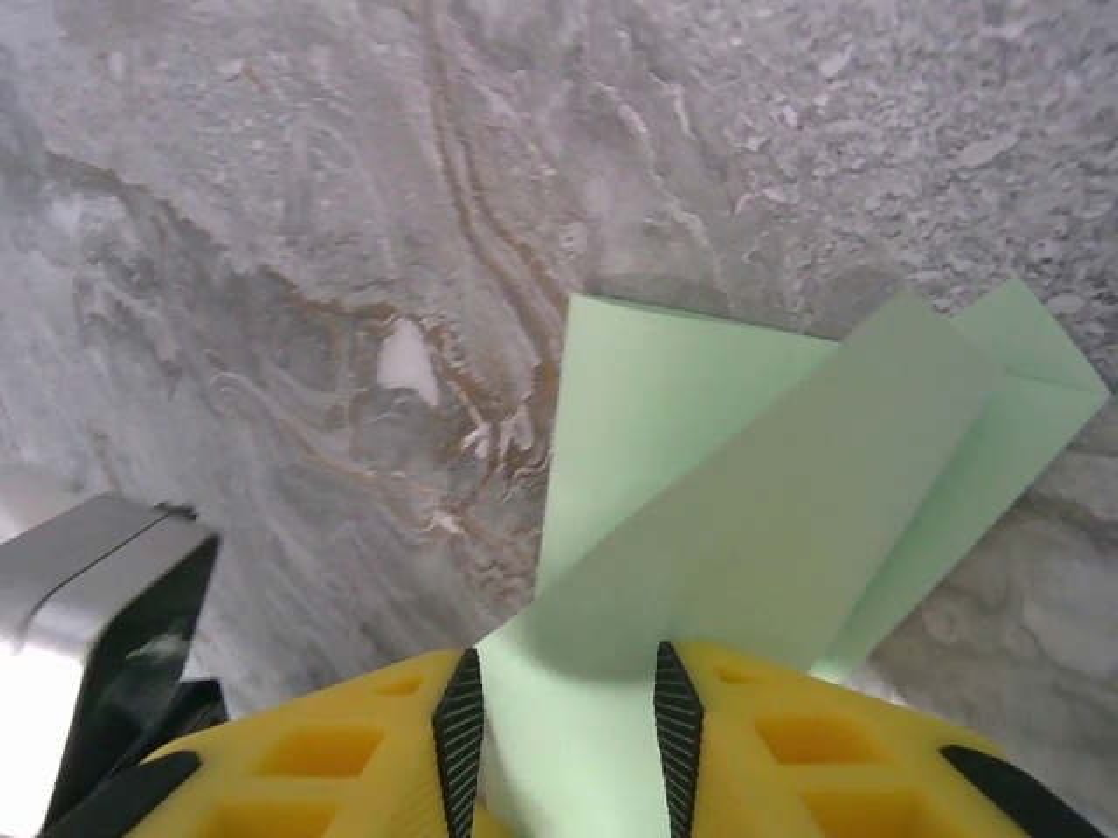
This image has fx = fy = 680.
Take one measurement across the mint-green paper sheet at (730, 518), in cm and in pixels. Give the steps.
Actual size ~ 6.8 cm
Edges: (567, 355), (866, 654)
Apparent size = sqrt((866 - 567)**2 + (654 - 355)**2) = 423 px
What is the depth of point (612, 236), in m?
0.116
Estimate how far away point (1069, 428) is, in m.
0.079
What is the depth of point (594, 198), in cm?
11.8
